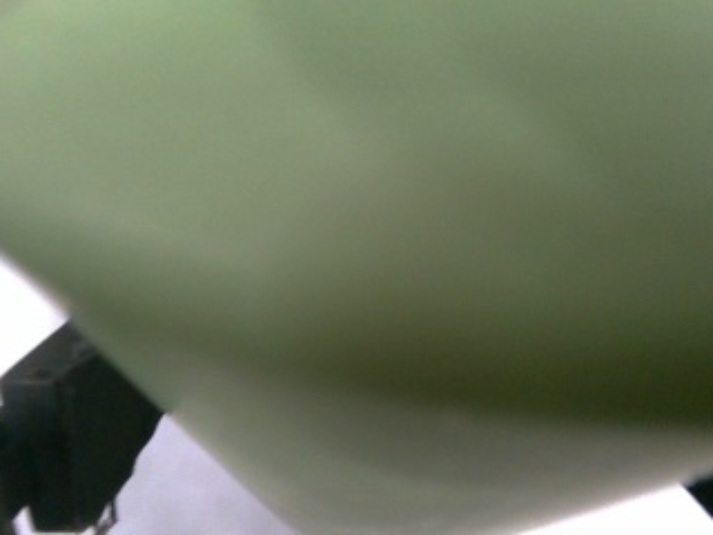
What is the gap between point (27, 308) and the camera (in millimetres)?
217

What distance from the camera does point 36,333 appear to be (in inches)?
8.26

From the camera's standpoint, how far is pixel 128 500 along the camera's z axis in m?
0.17

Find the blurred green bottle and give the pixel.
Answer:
(426, 224)

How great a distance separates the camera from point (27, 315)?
0.705ft
